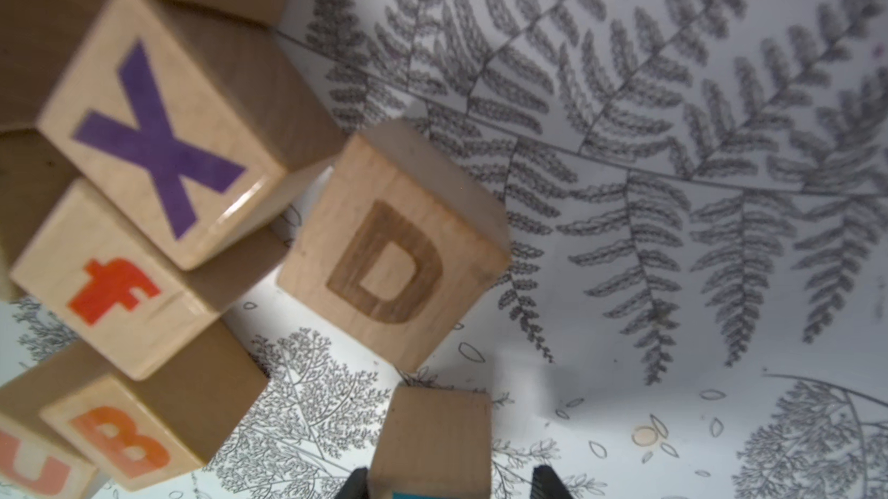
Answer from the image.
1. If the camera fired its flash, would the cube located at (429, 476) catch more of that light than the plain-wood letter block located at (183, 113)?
no
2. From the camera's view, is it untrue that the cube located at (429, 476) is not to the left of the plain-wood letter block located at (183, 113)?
no
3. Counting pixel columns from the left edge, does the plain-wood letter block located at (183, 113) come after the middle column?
no
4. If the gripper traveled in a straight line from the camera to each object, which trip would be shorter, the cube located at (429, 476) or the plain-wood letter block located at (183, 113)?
the plain-wood letter block
